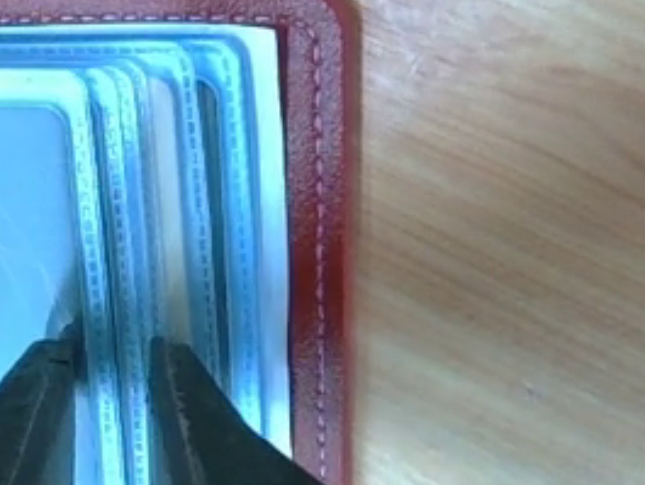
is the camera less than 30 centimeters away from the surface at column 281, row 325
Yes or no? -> Yes
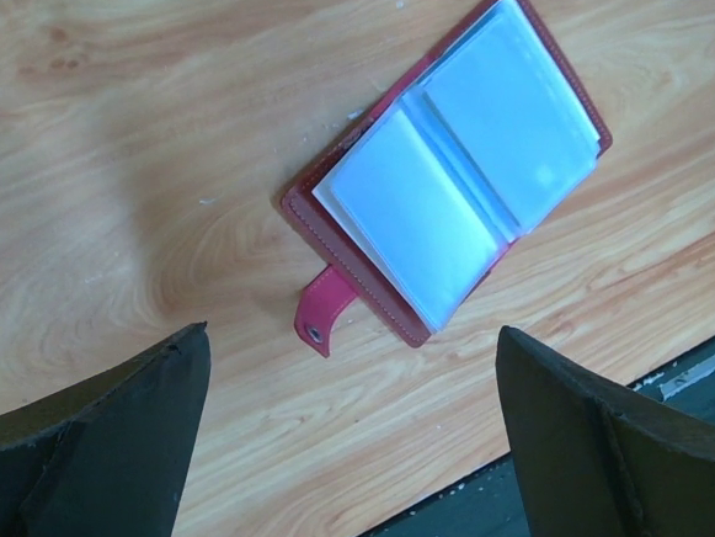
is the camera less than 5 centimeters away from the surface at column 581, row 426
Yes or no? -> No
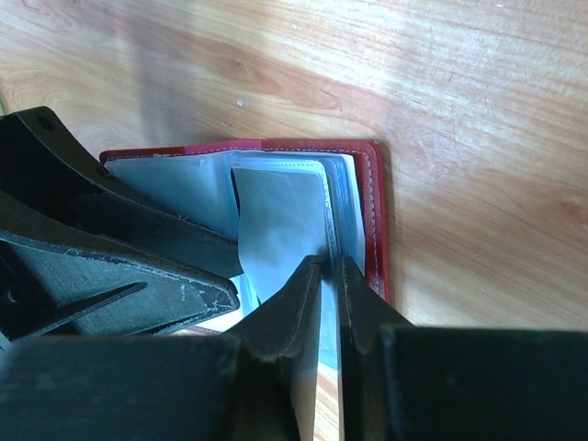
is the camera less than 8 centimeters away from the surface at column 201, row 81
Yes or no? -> No
